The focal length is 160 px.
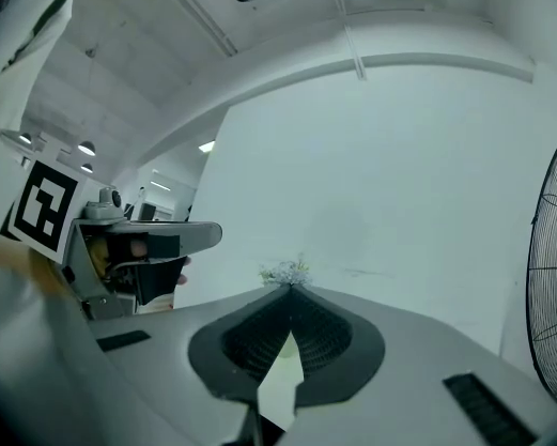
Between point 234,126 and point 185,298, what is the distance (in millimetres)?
1155

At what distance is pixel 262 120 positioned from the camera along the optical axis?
88.3cm

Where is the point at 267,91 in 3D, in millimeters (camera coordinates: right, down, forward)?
(-97, -949, 956)

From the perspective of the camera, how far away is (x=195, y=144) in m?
2.257

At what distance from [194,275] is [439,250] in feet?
3.598

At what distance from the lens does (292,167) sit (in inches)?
27.00

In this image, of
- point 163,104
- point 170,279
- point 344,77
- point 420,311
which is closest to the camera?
point 170,279

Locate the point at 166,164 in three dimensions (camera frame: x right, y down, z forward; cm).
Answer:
(-227.4, -112.2, 279.2)

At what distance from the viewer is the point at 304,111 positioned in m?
0.734

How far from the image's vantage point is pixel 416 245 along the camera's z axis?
0.399 meters

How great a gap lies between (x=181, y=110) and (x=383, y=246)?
254.7cm

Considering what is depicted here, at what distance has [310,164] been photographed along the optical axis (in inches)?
25.34

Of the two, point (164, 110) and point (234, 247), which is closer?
point (234, 247)

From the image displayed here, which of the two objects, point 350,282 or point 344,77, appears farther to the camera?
point 344,77

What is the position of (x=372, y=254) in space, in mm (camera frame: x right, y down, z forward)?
(297, 104, 463)

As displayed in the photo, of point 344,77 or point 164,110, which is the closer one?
point 344,77

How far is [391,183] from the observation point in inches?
18.47

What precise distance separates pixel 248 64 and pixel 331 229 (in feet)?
5.908

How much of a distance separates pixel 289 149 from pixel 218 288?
0.745m

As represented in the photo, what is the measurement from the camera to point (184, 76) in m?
1.709

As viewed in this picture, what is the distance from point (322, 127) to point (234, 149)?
55.9 centimetres

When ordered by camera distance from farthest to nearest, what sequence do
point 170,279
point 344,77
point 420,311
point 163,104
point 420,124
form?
1. point 163,104
2. point 344,77
3. point 420,124
4. point 420,311
5. point 170,279

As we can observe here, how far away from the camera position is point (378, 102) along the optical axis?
1.757ft
